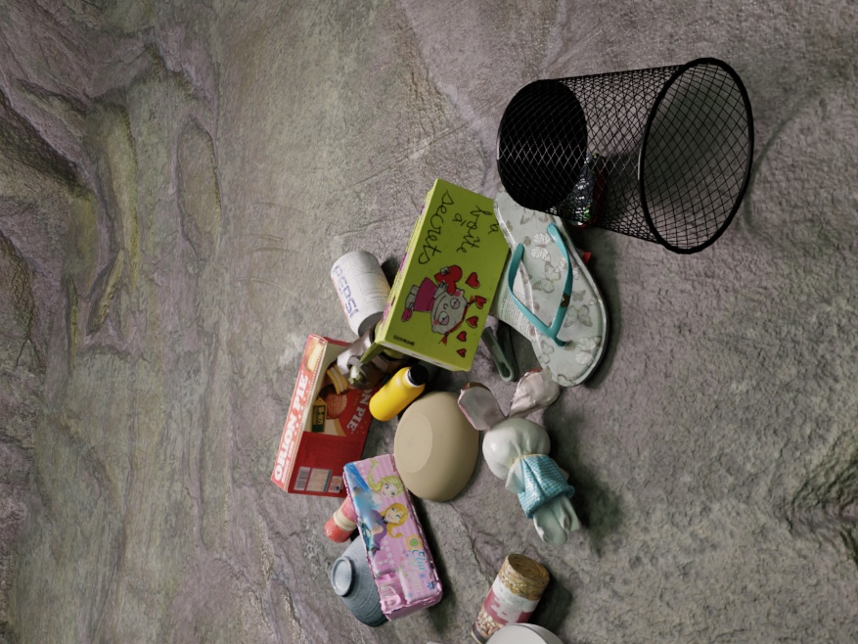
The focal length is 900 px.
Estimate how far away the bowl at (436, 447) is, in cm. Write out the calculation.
Edge pixels: (437, 391), (437, 502)
Physical span across the line of sight ≈ 15.0 cm
Span in pixels = 502 - 391 = 111 px
Depth = focal length · physical span / span in pixels = 900 · 15.0 / 111 = 121.6 cm
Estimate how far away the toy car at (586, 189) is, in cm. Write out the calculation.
Edge pixels: (604, 159), (569, 222)
Physical span across the line of sight ≈ 8.6 cm
Span in pixels = √((604 - 569)² + (222 - 159)²) = 72 px
Depth = focal length · physical span / span in pixels = 900 · 8.6 / 72 = 107.5 cm
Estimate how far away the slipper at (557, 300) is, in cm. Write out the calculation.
Edge pixels: (494, 198), (594, 372)
Physical span across the line of sight ≈ 23.5 cm
Span in pixels = √((594 - 494)² + (372 - 198)²) = 201 px
Depth = focal length · physical span / span in pixels = 900 · 23.5 / 201 = 105.2 cm
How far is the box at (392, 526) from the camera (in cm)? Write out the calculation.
Edge pixels: (370, 458), (416, 611)
Physical span across the line of sight ≈ 21.8 cm
Span in pixels = √((416 - 370)² + (611 - 458)²) = 160 px
Depth = focal length · physical span / span in pixels = 900 · 21.8 / 160 = 122.6 cm
